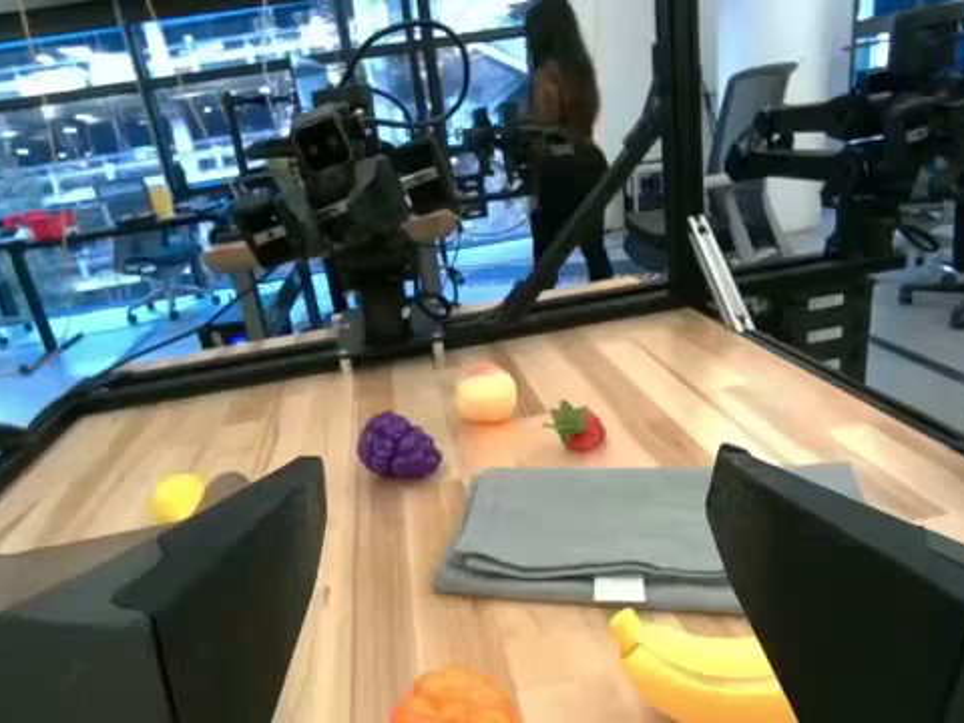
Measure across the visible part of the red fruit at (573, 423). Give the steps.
True span: about 4.0 cm
Opposite edges: (559, 409), (596, 446)
Span in pixels = sqrt((596 - 559)^2 + (446 - 409)^2) = 52 px
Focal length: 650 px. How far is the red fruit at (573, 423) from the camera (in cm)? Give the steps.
Depth = focal length * true span / span in pixels = 650 * 4.0 / 52 = 50.0 cm
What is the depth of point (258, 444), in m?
0.60
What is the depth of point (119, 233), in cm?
420.7
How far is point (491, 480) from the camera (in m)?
0.44
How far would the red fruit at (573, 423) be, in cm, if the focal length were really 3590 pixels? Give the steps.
Depth = focal length * true span / span in pixels = 3590 * 4.0 / 52 = 276.2 cm
